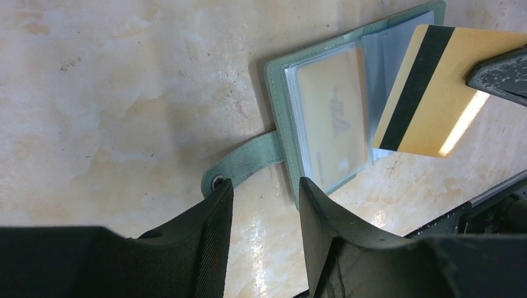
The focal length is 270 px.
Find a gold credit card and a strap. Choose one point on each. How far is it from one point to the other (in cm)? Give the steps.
Gold credit card: pixel (434, 105), depth ~ 16.4 cm
Strap: pixel (258, 154), depth ~ 16.4 cm
Offset in the image plane ~ 11.2 cm
Depth offset = 16.4 - 16.4 = 0.0 cm
Total distance = sqrt(offset in the image plane**2 + depth offset**2) = sqrt(11.2**2 + 0.0**2) = 11.2 cm
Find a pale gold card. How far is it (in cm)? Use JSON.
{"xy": [330, 79], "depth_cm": 16.4}
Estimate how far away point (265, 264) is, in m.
0.20
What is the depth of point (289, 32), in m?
0.15
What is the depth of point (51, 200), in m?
0.12
